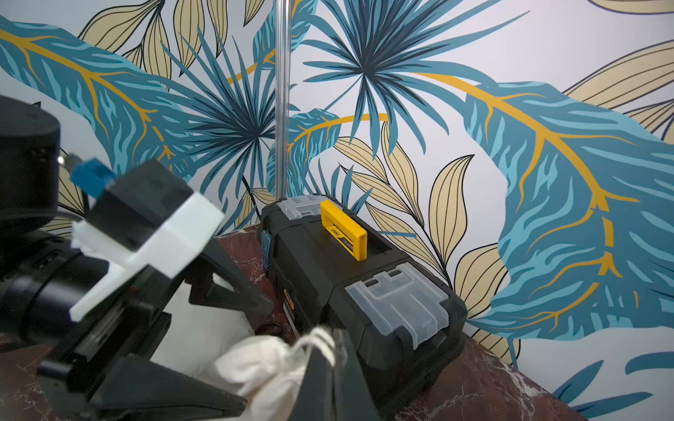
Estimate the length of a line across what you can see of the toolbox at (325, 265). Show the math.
Real span ≈ 41.4 cm
Edge pixels: (264, 208), (439, 373)
Apparent span = √((439 - 264)² + (373 - 208)²) = 241 px
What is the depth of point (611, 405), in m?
0.384
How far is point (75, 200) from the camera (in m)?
0.517
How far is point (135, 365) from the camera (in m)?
0.125
